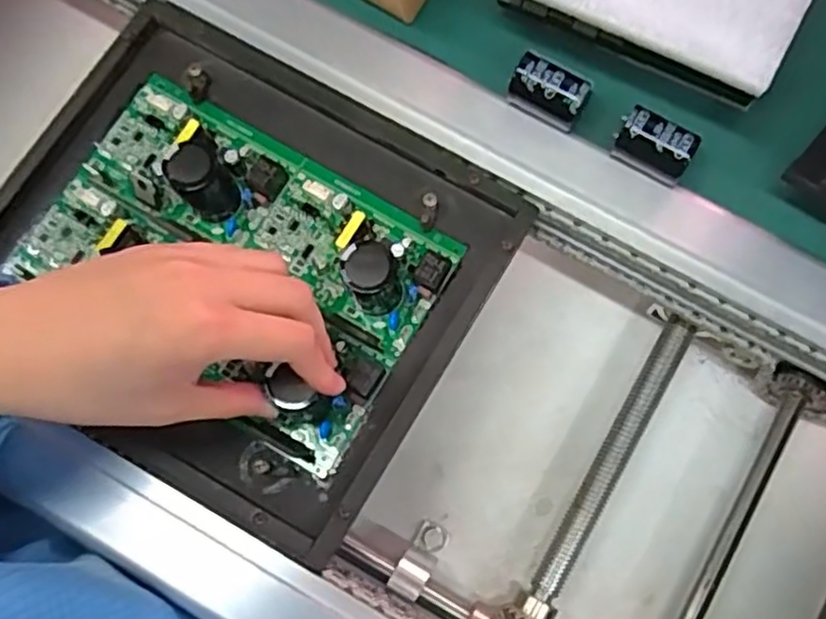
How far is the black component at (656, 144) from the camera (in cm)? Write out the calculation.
Edge pixels: (620, 126), (690, 163)
Physical span ≈ 4.5 cm
Span in the image = sqrt((690 - 620)^2 + (163 - 126)^2) = 79 px
Focal length ≈ 700 px
Distance = focal length * physical span / span in the image = 700 * 4.5 / 79 = 39.9 cm
